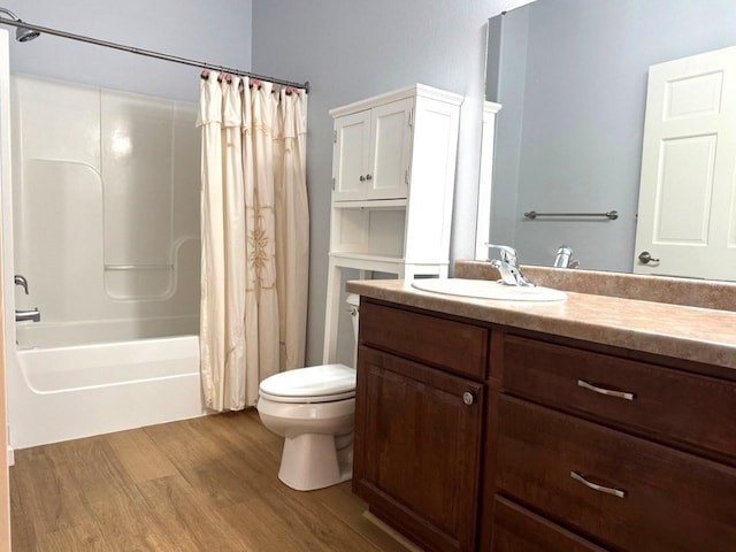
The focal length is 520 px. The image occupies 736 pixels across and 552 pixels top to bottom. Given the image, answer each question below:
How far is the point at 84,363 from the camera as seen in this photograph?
7.89ft

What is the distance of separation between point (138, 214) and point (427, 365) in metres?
2.46

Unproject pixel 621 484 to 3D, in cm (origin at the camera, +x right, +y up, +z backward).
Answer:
(51, -42, -105)

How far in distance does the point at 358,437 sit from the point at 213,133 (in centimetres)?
161

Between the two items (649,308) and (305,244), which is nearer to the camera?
(649,308)

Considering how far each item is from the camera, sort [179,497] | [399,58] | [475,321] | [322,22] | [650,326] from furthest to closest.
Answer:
[322,22] → [399,58] → [179,497] → [475,321] → [650,326]

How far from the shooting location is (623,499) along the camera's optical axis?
105 cm

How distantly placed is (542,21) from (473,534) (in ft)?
5.48

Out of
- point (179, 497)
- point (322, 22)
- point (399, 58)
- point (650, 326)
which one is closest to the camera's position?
point (650, 326)

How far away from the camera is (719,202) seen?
4.67 feet

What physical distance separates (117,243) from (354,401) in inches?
81.0

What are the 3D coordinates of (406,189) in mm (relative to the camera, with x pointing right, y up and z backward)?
(149, 336, -2016)

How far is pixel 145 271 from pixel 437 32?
7.47 feet

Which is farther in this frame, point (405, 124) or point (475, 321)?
point (405, 124)

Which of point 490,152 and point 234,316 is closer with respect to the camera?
point 490,152

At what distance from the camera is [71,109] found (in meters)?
2.96

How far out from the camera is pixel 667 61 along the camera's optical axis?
152 cm

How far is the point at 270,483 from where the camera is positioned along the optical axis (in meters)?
2.07

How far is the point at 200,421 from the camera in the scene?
2.68m

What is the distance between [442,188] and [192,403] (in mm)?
1693

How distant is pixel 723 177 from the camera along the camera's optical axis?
55.8 inches

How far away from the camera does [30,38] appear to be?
221cm

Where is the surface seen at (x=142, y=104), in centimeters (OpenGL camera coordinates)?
(-137, 104, -316)
